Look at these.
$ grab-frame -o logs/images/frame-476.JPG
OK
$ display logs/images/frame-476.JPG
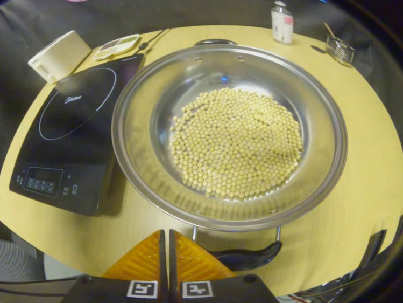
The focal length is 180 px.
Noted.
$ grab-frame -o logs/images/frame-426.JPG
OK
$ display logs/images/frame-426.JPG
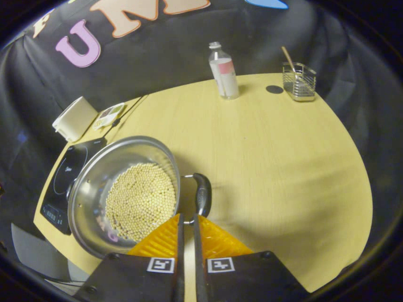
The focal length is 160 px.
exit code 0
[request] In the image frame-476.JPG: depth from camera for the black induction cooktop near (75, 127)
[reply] 20.9 cm.
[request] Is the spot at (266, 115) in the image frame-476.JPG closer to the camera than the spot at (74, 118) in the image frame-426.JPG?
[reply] Yes.
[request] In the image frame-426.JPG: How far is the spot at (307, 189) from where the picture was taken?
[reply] 21.4 cm.
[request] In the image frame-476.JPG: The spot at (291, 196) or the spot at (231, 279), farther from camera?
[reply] The spot at (291, 196).
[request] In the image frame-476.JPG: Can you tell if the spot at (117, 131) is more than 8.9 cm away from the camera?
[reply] Yes.
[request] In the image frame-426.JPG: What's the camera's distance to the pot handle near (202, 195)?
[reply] 18.1 cm.
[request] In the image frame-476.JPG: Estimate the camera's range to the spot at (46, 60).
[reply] 29.3 cm.
